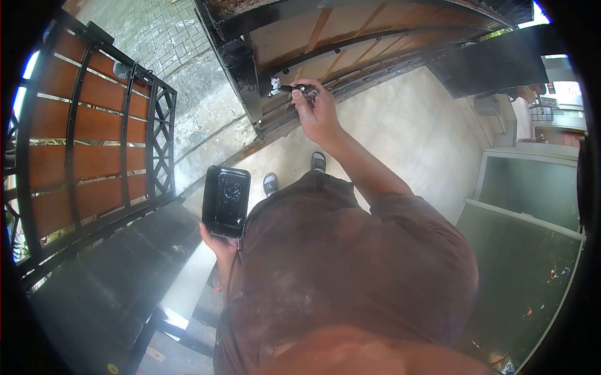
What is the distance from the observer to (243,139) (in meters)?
1.43

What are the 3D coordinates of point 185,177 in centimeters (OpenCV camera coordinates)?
(-94.6, -4.4, 140.4)

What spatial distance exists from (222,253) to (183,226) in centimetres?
88.8

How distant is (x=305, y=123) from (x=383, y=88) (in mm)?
1644

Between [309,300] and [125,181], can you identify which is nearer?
[309,300]

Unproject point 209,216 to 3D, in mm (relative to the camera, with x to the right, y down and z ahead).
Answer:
(-232, 90, 458)

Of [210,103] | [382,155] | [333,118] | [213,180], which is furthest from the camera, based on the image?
[382,155]

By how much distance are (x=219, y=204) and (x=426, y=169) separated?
6.612 feet

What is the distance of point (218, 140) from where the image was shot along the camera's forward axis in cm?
142.2

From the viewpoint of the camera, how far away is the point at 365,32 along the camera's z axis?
392 millimetres

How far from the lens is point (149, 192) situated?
97.3 cm

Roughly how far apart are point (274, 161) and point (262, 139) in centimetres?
20.9

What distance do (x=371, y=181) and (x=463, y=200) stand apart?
250.7 centimetres

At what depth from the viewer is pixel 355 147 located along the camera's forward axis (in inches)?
13.98

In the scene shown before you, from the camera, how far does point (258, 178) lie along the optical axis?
1.45 meters

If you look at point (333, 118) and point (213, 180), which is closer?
point (333, 118)

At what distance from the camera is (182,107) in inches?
57.19

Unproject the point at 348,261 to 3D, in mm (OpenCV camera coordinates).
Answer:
(57, 91, 202)

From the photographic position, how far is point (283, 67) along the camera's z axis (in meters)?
0.41

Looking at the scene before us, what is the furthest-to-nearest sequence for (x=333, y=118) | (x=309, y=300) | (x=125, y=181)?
(x=125, y=181)
(x=333, y=118)
(x=309, y=300)

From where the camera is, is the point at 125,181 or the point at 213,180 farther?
the point at 125,181

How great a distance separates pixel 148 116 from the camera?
0.89 m

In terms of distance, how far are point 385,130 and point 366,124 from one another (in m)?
0.21
